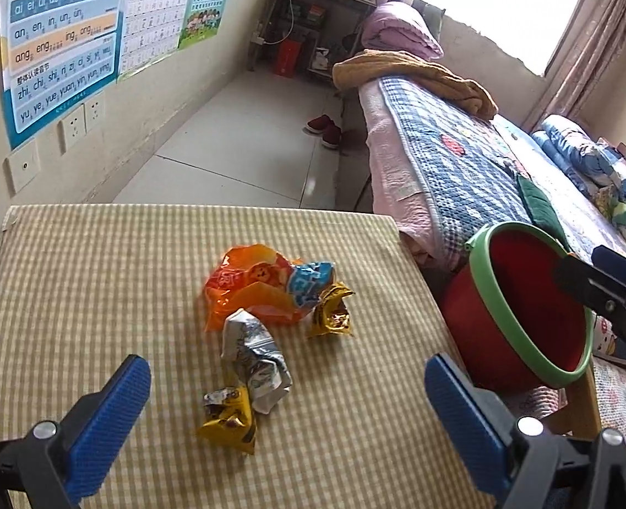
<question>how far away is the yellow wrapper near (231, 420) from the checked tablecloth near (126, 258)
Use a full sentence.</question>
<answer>The actual distance between the checked tablecloth near (126, 258) and the yellow wrapper near (231, 420) is close to 8.3 in.</answer>
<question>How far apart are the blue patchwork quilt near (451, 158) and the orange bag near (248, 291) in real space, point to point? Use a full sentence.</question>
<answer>From the blue patchwork quilt near (451, 158) to the orange bag near (248, 291) it is 24.5 in.</answer>
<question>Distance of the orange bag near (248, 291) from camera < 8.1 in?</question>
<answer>No</answer>
